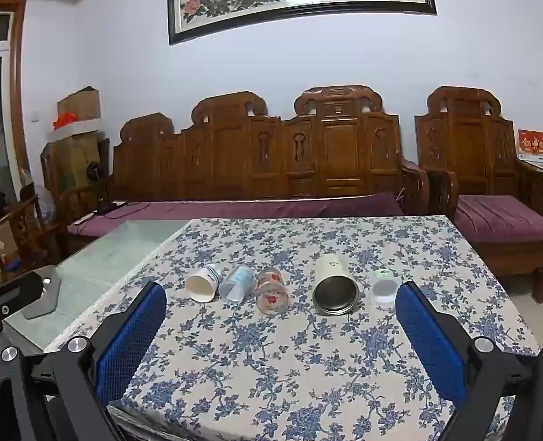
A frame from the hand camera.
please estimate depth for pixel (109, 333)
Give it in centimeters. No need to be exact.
Roughly 8 cm.
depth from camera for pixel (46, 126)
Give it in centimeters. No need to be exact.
The depth is 178 cm.
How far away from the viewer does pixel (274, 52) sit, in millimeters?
Close to 1528 mm.
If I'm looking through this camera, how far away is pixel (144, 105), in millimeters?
I'd say 1878 mm.
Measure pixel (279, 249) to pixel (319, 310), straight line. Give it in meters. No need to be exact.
Close to 0.30 m.
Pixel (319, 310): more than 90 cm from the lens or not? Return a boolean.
false
